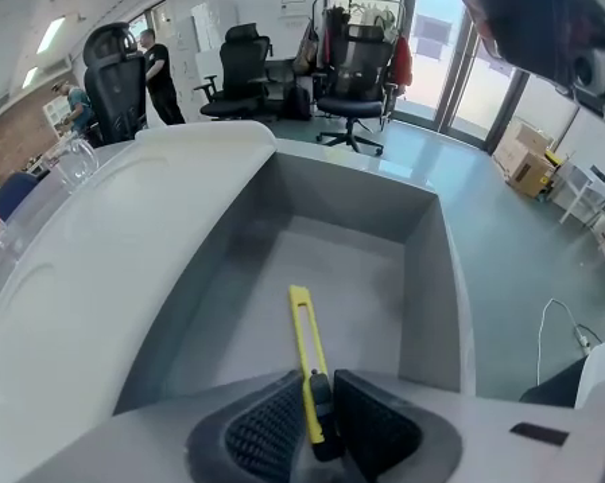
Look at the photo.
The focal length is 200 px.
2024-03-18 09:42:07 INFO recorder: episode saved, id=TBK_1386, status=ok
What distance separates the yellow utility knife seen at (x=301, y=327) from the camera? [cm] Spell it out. Twelve centimetres.
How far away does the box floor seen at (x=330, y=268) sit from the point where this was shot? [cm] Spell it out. Fifteen centimetres.
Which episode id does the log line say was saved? TBK_1386
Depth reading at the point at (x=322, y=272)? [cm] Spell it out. Fifteen centimetres.
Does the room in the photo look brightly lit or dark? Brightly lit
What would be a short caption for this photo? Gripper holding a utility knife over a bin
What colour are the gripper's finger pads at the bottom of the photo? Black
